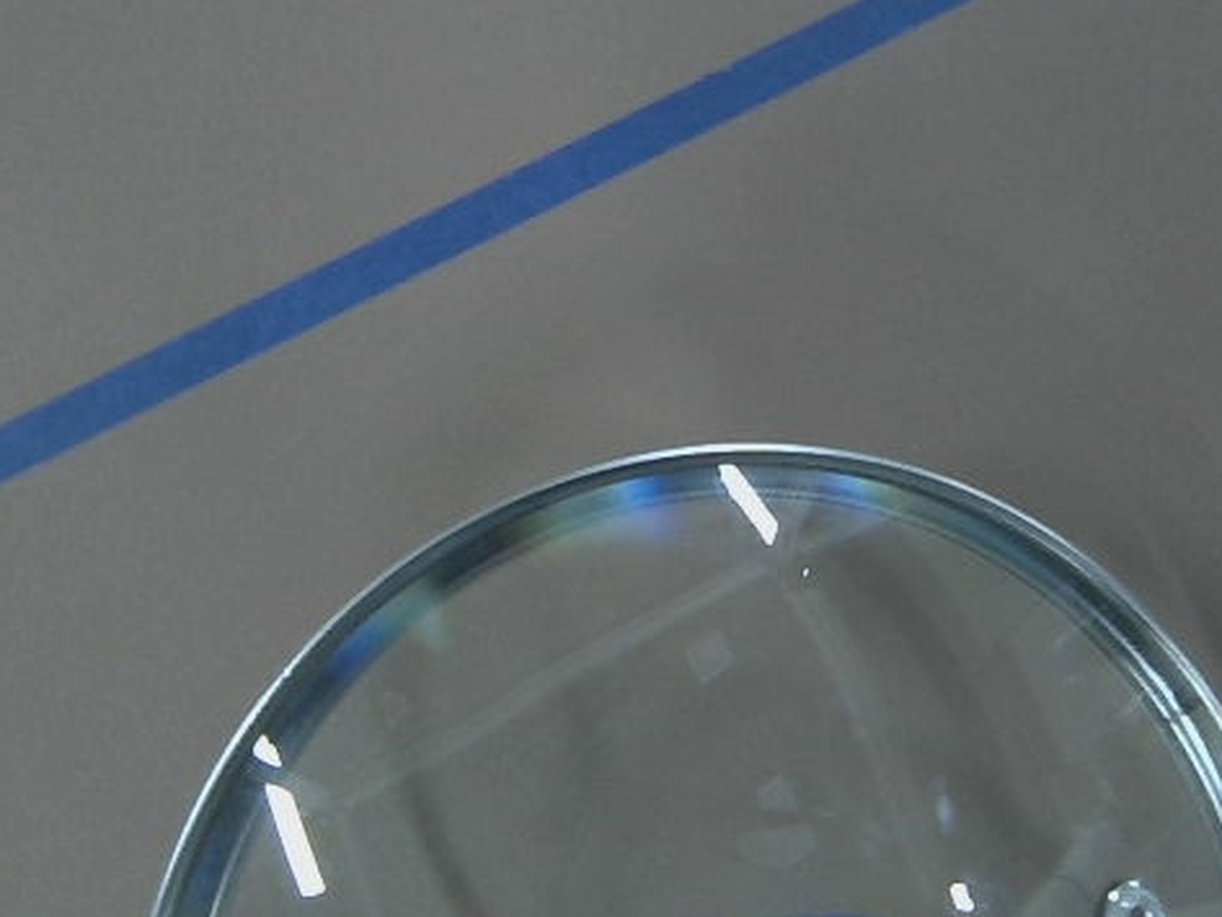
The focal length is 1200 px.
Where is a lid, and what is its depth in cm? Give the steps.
Pixel: (711, 711)
Opposite edges: (254, 714), (1220, 714)
Size in the image = 1220 - 254 = 966 px
Real size: about 16.2 cm
Depth = focal length * real size / size in the image = 1200 * 16.2 / 966 = 20.1 cm
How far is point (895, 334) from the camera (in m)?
0.235
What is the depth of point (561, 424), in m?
0.232
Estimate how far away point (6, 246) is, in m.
0.231
